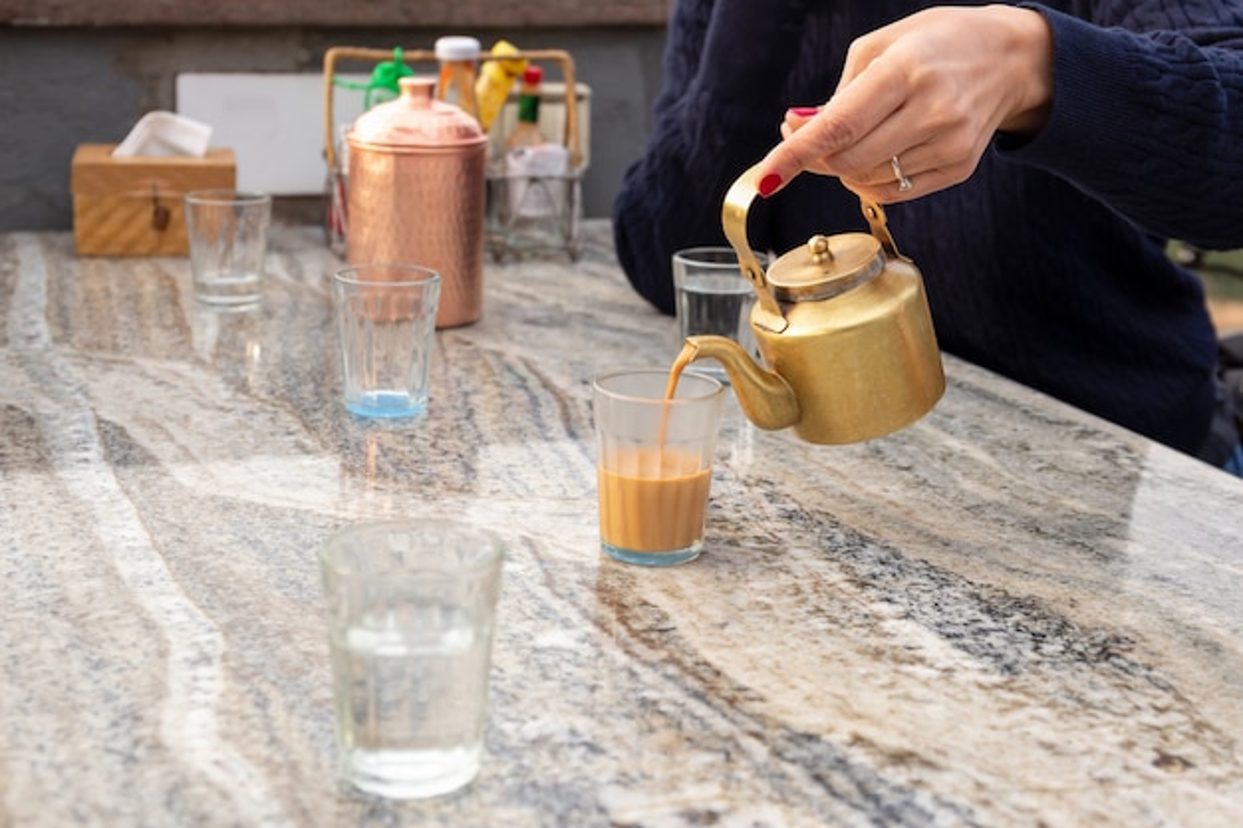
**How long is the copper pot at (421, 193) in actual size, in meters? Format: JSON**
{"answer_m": 0.16}

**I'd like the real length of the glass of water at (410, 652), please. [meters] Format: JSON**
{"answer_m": 0.11}

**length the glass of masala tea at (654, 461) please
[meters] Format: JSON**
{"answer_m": 0.09}

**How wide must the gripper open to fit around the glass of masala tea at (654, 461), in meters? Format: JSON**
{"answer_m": 0.05}

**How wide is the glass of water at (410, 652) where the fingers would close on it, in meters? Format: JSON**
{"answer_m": 0.06}

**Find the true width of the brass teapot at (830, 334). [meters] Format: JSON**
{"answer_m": 0.14}

